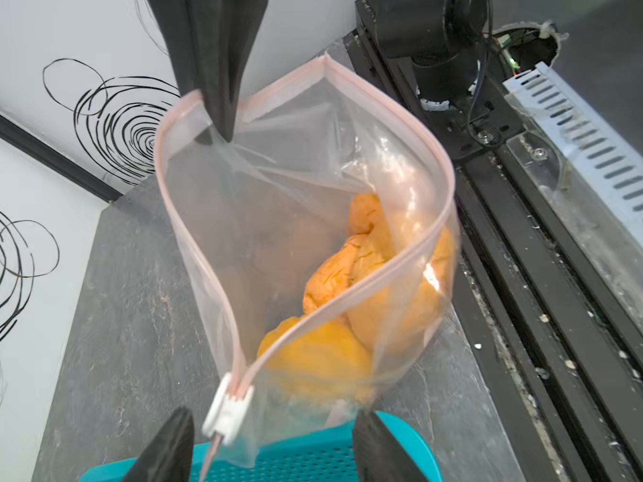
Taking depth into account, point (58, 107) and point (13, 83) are 82 mm apart.
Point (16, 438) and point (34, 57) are 653 mm apart.
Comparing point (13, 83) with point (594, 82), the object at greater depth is point (13, 83).
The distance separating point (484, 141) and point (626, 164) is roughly 105 mm.
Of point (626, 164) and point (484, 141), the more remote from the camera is point (484, 141).
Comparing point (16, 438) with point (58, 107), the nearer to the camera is point (16, 438).
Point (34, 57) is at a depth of 541 mm.
